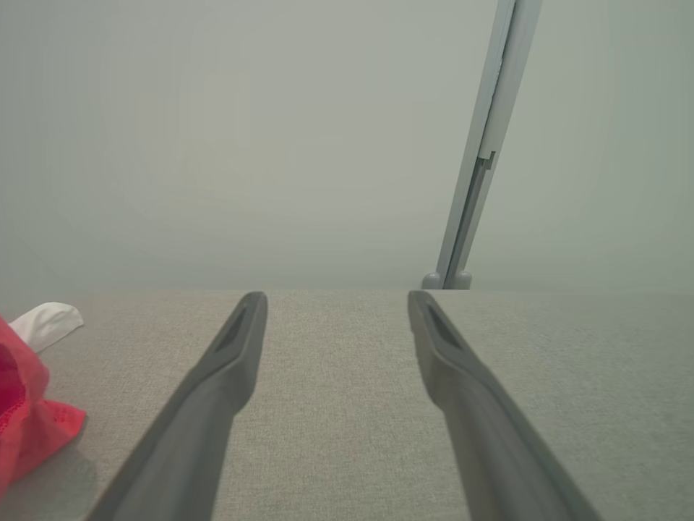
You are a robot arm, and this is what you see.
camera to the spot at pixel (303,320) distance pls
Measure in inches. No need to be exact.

15

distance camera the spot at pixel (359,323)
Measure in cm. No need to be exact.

39

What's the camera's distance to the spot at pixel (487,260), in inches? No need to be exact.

32

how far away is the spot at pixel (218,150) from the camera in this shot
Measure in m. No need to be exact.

0.61

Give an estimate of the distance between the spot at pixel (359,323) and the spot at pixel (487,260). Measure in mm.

516

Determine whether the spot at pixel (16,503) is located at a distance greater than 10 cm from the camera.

Yep

